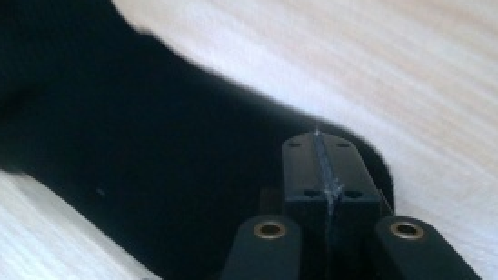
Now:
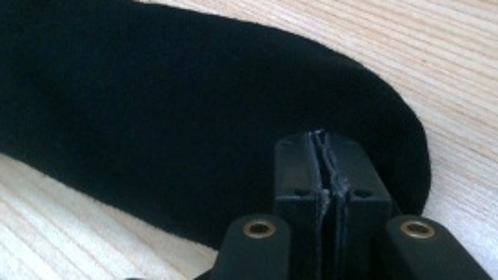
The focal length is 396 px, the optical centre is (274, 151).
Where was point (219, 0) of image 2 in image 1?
out of view
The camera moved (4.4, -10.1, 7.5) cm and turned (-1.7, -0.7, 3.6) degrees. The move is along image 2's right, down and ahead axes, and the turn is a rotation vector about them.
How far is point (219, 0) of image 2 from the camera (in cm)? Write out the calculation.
Match in image 1: out of view, so can't triangulate
Depth: about 15.1 cm
